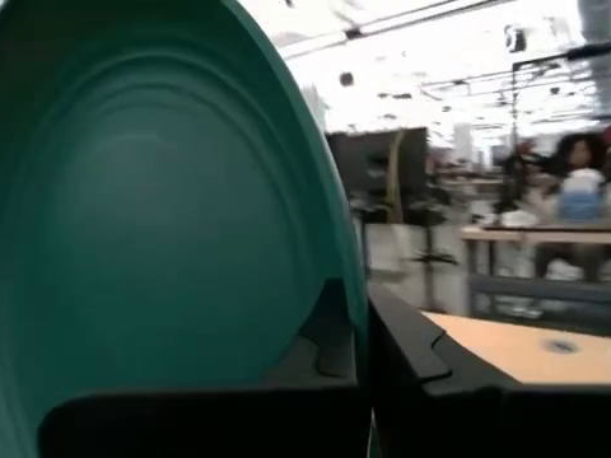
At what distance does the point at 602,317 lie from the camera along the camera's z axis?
2.020 m

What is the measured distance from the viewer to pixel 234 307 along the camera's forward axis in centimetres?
14.6

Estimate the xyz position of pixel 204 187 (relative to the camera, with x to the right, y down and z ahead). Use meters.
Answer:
(-0.038, -0.015, 0.156)

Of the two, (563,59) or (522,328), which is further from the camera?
(563,59)

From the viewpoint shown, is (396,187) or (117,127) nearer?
(117,127)

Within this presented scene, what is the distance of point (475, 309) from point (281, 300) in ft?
8.566

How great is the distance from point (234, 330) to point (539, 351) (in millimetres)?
996

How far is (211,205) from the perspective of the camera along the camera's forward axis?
15.4 cm

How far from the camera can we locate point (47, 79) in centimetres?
18.3

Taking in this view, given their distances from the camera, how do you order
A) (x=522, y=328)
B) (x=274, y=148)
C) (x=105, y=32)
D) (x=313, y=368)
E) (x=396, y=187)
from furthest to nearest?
1. (x=396, y=187)
2. (x=522, y=328)
3. (x=105, y=32)
4. (x=274, y=148)
5. (x=313, y=368)

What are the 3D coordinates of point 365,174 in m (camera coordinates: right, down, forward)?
(0.430, -0.380, 2.887)

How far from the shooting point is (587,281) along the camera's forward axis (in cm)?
218.1

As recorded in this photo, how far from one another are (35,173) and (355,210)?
2.821 metres

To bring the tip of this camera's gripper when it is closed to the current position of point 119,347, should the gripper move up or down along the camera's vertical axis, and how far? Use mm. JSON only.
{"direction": "down", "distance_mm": 30}

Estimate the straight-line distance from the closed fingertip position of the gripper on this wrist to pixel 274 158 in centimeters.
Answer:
5.8

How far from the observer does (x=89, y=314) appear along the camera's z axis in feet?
0.590

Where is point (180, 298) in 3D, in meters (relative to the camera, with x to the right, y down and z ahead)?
(-0.048, 0.027, 0.159)

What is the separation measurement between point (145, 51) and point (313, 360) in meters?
0.150

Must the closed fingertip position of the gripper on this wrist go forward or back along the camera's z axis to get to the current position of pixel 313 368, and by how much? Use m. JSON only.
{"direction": "back", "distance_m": 0.047}

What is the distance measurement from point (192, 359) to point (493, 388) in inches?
5.17

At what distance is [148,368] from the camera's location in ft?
0.531

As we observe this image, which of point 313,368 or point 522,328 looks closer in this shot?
point 313,368

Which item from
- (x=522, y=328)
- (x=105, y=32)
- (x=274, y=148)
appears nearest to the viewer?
(x=274, y=148)

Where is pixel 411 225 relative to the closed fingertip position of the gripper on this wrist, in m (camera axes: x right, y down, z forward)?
(0.704, -0.040, 2.636)

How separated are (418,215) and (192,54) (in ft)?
8.832

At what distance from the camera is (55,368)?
0.612ft

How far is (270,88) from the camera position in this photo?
0.128 meters
